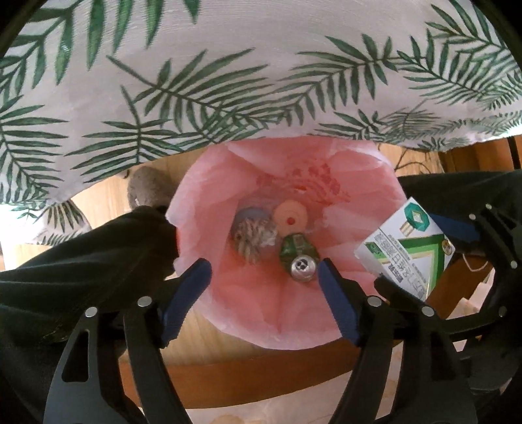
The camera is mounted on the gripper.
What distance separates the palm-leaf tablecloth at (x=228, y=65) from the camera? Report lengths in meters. 0.076
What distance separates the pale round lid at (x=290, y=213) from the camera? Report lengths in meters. 0.440
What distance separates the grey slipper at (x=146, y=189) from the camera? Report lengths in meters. 0.419
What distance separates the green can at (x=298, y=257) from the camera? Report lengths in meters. 0.389
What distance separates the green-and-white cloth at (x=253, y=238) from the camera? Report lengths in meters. 0.435
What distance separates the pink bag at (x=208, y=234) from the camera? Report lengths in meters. 0.245
